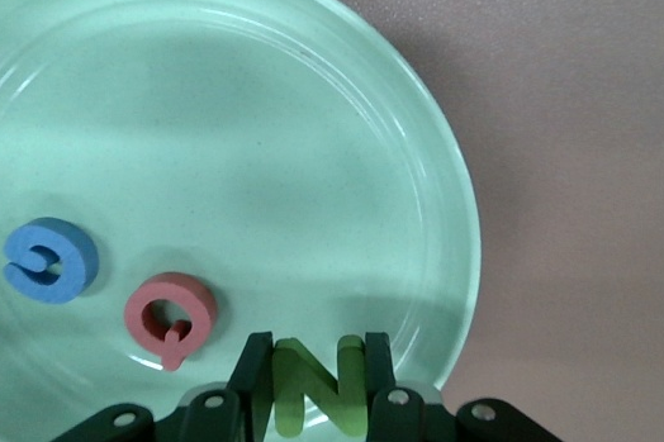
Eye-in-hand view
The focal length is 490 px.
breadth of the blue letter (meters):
0.031
